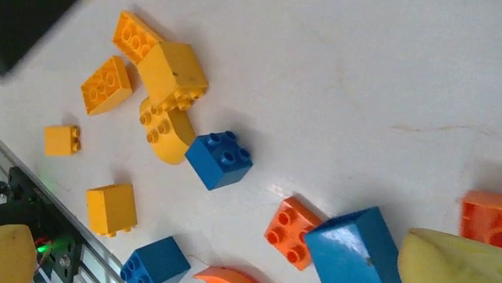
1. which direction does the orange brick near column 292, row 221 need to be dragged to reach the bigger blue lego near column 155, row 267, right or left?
left
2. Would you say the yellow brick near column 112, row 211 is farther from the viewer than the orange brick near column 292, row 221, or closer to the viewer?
farther
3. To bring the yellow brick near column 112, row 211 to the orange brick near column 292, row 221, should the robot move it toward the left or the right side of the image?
right
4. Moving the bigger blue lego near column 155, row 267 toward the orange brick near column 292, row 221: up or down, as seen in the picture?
up
